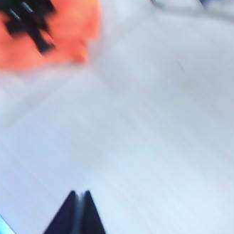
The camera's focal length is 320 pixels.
Prompt: gripper to the rag at <74, 17>: go left or go right?
Response: left

Prompt: How much approach distance remains between the fingertips and the rag at <74, 17>? [mm] No need to be exact.
Response: approximately 311 mm

